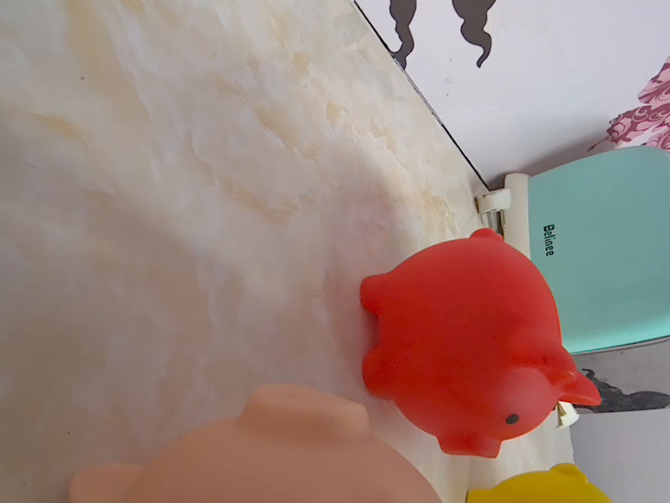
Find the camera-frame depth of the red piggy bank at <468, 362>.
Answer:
I'd say 24.1 centimetres.
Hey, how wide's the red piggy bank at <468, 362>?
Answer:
10.8 centimetres
